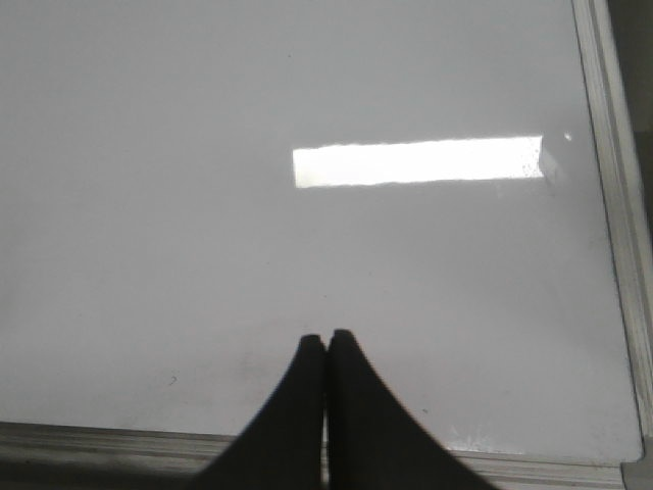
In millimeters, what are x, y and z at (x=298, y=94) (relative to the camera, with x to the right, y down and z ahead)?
(-20, -87, 311)

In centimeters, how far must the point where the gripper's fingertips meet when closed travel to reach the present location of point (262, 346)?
15.1

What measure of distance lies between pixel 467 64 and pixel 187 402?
248mm

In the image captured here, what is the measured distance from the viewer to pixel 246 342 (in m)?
0.263

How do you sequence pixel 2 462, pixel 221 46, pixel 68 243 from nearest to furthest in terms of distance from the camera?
1. pixel 2 462
2. pixel 68 243
3. pixel 221 46

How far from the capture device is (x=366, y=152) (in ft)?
0.956

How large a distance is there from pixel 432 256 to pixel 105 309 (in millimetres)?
182

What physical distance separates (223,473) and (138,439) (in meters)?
0.217

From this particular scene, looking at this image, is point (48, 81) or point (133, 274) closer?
point (133, 274)

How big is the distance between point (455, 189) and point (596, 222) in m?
0.072

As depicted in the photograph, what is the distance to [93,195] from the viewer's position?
0.305 m

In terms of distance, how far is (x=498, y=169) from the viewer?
10.90 inches

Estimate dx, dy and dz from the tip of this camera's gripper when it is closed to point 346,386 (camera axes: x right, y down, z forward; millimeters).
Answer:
(2, -5, -29)

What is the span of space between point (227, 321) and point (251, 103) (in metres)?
0.136

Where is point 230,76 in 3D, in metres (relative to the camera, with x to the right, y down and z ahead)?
(-0.064, -0.101, 0.321)

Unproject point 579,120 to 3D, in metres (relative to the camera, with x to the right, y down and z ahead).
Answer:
(0.138, -0.063, 0.280)

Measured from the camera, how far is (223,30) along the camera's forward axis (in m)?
0.334

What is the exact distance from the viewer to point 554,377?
9.35 inches

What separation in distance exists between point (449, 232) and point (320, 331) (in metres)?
0.087

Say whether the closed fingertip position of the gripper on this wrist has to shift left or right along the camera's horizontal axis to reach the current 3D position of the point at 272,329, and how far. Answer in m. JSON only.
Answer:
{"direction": "left", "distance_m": 0.031}

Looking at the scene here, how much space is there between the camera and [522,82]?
0.960 ft

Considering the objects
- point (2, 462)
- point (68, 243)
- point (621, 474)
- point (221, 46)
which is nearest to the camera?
point (621, 474)

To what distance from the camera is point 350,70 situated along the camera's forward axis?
31.1 centimetres

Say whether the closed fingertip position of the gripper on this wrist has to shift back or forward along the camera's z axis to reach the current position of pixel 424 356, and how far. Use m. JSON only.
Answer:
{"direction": "forward", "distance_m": 0.131}

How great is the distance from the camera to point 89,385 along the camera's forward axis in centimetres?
26.6

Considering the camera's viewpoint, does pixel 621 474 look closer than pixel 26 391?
Yes

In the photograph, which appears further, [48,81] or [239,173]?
[48,81]
